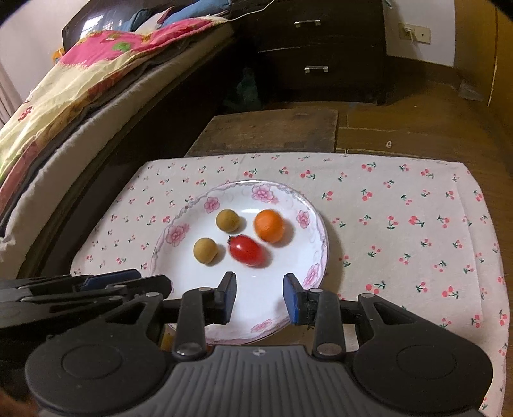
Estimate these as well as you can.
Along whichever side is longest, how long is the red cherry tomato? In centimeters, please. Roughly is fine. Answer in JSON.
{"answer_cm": 4}
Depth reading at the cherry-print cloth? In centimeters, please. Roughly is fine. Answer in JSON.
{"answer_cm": 23}
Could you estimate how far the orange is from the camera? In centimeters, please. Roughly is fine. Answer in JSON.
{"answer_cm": 24}
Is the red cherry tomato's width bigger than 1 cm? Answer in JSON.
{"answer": true}
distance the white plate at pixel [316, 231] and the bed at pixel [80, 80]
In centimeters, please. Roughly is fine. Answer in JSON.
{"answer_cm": 62}
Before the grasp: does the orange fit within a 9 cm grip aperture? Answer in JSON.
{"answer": true}
